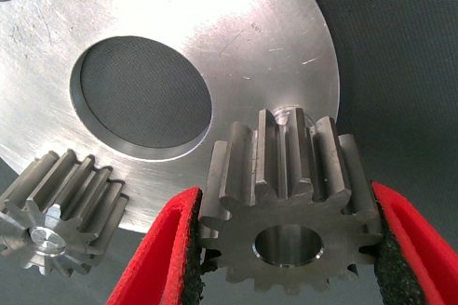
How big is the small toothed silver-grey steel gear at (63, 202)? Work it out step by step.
Physical size ~ 4.6 cm
Edge pixels: (24, 267), (92, 157)
Size in pixels = sqrt((92 - 24)**2 + (267 - 157)**2) = 129 px
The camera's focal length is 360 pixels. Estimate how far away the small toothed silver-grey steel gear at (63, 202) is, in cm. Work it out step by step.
Distance = focal length * physical size / size in pixels = 360 * 4.6 / 129 = 12.8 cm
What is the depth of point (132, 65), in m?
0.123
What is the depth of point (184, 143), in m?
0.139
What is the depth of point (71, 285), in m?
0.197
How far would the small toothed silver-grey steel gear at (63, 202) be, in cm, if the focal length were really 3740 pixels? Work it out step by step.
Distance = focal length * physical size / size in pixels = 3740 * 4.6 / 129 = 133.4 cm
